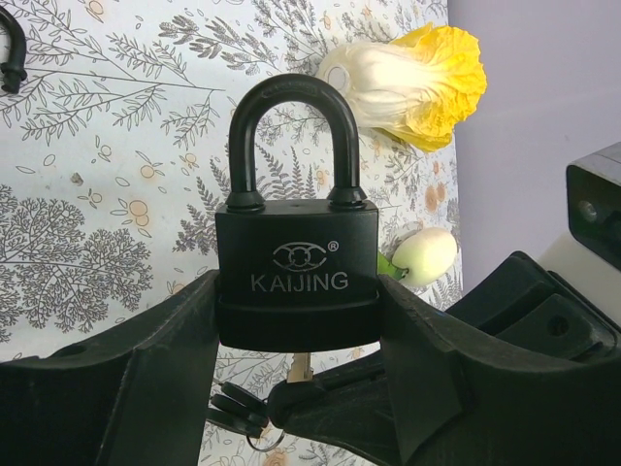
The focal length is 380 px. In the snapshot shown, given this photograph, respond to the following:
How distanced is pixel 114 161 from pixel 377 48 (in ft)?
0.778

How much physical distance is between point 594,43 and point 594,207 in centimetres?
56.6

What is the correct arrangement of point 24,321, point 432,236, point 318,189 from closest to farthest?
point 24,321, point 318,189, point 432,236

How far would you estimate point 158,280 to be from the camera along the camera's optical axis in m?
0.241

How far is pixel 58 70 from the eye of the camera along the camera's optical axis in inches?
7.97

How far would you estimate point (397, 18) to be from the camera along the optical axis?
498 millimetres

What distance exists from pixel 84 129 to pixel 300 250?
0.547 feet

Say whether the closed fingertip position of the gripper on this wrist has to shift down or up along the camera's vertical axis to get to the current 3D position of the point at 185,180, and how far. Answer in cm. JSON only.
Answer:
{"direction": "up", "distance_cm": 5.6}

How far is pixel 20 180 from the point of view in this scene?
18.8 centimetres

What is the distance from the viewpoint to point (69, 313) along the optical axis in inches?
7.96

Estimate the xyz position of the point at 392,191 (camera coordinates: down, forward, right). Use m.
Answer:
(-0.055, 0.470, 0.110)

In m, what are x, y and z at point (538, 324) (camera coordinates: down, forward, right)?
(0.034, 0.144, 0.090)

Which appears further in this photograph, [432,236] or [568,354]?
[432,236]

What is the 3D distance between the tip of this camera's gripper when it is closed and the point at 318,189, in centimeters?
22.3

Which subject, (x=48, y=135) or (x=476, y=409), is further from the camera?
(x=48, y=135)

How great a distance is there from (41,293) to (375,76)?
0.284 m

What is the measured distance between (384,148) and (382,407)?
359 millimetres

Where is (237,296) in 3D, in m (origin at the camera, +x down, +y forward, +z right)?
(0.019, 0.124, -0.021)

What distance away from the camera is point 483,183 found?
0.642m

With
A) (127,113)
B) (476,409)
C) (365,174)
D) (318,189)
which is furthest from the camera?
(365,174)

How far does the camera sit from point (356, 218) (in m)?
0.116

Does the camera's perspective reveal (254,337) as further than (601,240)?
No

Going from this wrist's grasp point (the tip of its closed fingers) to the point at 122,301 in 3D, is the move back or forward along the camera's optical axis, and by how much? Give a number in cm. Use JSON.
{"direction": "forward", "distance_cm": 7.4}

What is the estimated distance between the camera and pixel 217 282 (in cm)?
13.8

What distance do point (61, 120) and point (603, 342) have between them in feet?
0.865

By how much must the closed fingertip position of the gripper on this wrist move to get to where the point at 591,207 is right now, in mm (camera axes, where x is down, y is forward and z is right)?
(-30, 3, 119)

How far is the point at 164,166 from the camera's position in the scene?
247 mm
